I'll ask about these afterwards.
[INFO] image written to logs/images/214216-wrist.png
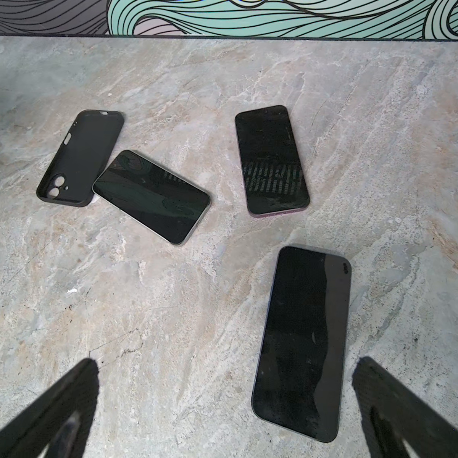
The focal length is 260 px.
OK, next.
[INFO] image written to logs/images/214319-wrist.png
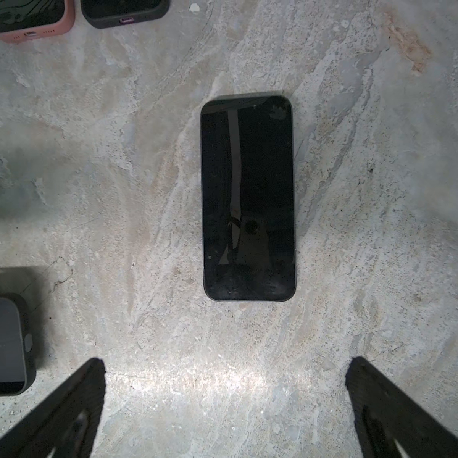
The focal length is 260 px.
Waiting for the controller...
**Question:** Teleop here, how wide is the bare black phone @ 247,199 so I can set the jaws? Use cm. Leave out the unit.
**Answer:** 7.0

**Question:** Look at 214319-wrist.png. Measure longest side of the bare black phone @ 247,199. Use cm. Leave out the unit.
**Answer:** 14.7

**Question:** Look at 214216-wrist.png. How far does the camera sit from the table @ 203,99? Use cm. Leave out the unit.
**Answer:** 38.4

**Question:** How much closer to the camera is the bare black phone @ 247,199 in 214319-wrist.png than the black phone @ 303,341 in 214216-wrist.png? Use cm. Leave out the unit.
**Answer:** 3.5

